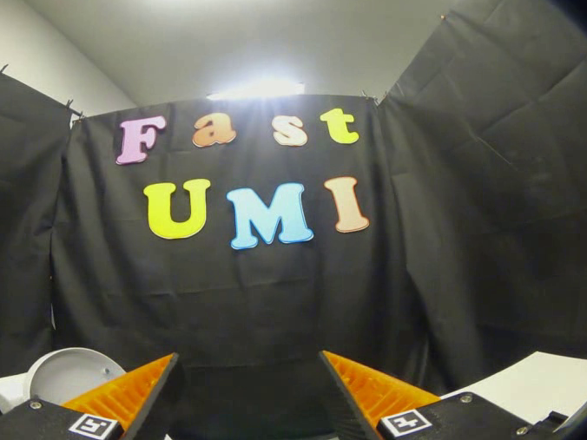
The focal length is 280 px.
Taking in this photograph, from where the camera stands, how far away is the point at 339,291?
44.56 inches

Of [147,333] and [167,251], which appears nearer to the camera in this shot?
[147,333]

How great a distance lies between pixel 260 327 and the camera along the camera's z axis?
1034mm

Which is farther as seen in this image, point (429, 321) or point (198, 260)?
point (198, 260)

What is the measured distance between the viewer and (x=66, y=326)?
2.795 feet

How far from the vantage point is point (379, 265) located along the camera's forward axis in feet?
3.93

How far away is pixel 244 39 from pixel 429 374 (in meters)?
3.28

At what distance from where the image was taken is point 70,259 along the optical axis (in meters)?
0.98

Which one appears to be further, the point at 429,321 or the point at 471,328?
the point at 429,321

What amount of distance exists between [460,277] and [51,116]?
2.29 metres

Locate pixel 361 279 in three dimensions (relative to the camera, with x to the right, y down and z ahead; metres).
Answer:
(0.295, 0.285, 1.163)

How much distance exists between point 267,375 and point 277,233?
26.90 inches

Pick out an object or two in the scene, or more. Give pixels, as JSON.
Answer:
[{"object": "white tank", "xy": [5, 390]}]

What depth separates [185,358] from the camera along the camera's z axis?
944 millimetres

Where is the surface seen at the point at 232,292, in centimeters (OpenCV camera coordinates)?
(-24.0, 32.9, 108.0)

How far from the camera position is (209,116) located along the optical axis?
148.6 centimetres

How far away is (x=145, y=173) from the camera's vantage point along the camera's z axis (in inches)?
50.53

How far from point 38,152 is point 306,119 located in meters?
1.53
